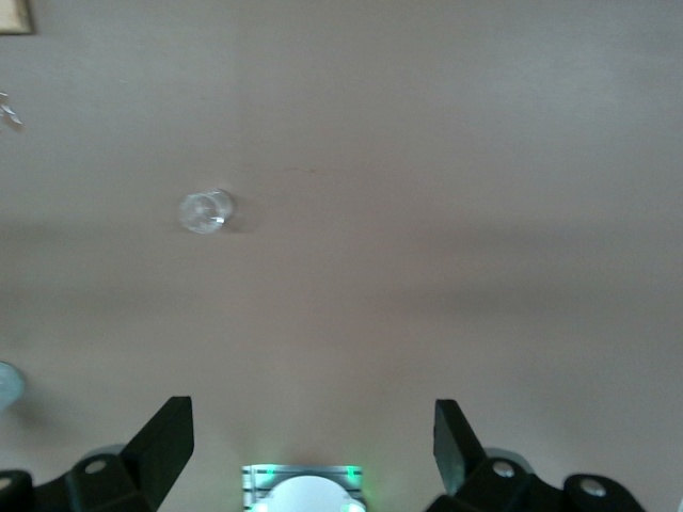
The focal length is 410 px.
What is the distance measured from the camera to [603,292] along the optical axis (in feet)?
1.956

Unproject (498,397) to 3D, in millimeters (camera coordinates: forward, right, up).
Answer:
(648, 244, -220)

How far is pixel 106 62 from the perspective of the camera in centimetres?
49.1

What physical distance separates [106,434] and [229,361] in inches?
9.78

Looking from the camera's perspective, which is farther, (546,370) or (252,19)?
(546,370)

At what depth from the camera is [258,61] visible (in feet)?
1.620

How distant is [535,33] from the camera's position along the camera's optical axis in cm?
49.0

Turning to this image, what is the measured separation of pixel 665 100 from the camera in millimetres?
517

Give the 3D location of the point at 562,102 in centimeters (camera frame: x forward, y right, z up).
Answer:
(51.5, 27.5, 19.5)

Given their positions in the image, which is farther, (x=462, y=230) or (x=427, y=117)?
(x=462, y=230)

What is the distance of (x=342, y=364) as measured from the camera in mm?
623

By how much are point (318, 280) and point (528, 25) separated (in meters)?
0.412

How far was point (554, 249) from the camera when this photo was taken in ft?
1.884

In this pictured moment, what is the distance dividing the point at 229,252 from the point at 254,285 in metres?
0.058

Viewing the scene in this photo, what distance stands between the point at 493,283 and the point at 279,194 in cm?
32.5

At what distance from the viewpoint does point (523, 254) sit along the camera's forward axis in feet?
1.890

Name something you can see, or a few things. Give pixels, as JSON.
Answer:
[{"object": "small clear glass", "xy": [203, 210]}]

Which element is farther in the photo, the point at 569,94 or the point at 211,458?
the point at 211,458
